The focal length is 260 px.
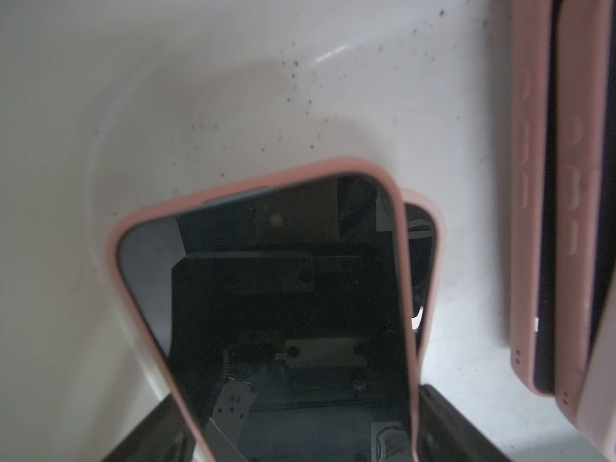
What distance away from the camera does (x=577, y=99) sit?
0.213ft

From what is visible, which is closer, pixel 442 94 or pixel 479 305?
pixel 442 94

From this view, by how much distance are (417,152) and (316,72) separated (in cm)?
4.0

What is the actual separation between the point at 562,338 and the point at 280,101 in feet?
0.383

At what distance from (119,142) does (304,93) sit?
0.194 feet

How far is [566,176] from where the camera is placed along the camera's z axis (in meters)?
0.073

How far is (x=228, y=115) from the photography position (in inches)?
3.13

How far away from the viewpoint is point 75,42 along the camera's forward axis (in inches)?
2.81

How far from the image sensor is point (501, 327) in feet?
0.365

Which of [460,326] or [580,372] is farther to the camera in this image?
[460,326]

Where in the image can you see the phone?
(290, 300)

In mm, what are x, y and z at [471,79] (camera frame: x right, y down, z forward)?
(49, -43, 83)

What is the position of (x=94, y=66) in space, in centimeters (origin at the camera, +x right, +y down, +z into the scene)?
(-6.1, -4.4, 7.4)

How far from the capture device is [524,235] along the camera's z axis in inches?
3.48

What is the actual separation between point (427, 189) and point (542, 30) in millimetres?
43

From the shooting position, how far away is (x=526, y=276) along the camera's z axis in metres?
0.091

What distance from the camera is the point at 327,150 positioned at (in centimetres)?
8.5
